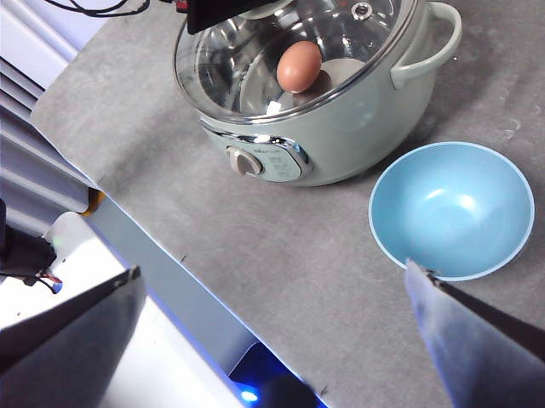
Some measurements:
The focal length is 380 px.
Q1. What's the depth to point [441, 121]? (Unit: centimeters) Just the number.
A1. 39.6

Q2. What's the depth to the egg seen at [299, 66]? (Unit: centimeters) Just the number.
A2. 39.4

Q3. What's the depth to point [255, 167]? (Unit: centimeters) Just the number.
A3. 36.2

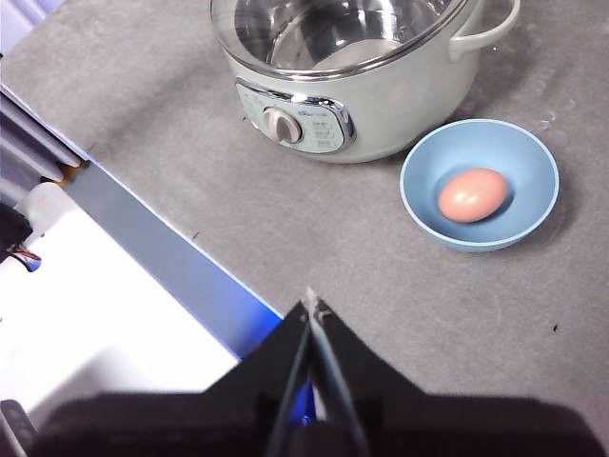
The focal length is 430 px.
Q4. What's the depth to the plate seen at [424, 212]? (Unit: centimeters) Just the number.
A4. 38.5

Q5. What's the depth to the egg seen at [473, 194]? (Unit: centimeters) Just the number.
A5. 36.1

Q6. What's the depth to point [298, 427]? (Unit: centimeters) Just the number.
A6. 7.5

